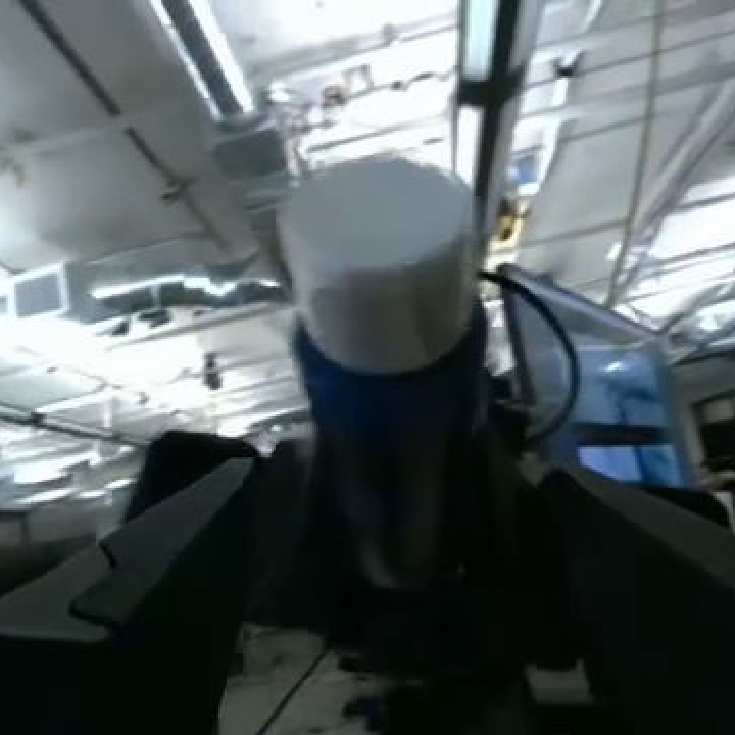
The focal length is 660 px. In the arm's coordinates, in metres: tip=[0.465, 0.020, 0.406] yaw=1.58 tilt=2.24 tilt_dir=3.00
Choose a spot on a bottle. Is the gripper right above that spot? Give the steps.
Bottle: at (393, 450)
Going straight down, the gripper lands at: (407, 489)
Error right in the picture ≈ -0.001 m
Error up in the picture ≈ 0.003 m
Picture right, in the arm's axes = (cos(yaw), sin(yaw)) = (cos(1.58), sin(1.58)) = (-0.009, 1.000)
Picture up, in the arm's axes = (-sin(yaw), cos(yaw)) = (-1.000, -0.009)
Move = error right × picture right + error up × picture up = -0.001 × (-0.009, 1.000) + 0.003 × (-1.000, -0.009) = (-0.003, -0.001) m
New position = tip + move = (0.465, 0.020) + (-0.003, -0.001) = (0.462, 0.019) m
Length of the move = √((-0.003)² + (-0.001)²) = 0.003 m
Lined up (within 0.02 m)? 0.003 < 0.02, so yes
